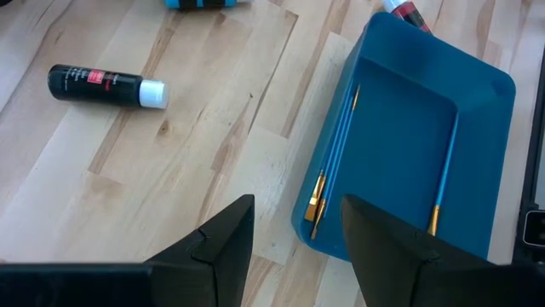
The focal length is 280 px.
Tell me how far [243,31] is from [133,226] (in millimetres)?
247

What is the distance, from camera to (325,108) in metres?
0.330

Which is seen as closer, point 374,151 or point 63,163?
point 63,163

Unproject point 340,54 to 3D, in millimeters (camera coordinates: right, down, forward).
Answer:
(82, -129, 347)

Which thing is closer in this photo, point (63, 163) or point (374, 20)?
point (63, 163)

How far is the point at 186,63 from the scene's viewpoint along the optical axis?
306mm

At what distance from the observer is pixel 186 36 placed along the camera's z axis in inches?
12.28

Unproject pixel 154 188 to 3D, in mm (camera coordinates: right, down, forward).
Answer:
(-121, 33, 277)

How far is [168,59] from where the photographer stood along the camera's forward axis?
30.3 centimetres

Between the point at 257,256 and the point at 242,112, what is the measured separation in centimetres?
15.4

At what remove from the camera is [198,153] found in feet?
0.957

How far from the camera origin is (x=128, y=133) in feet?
0.923

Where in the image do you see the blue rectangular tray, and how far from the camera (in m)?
(409, 127), 0.346 m

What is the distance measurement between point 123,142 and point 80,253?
110mm

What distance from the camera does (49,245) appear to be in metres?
0.251

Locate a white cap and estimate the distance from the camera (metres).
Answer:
(153, 94), 0.266 metres

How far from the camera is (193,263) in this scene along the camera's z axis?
0.186 feet

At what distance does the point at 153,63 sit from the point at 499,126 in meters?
0.386
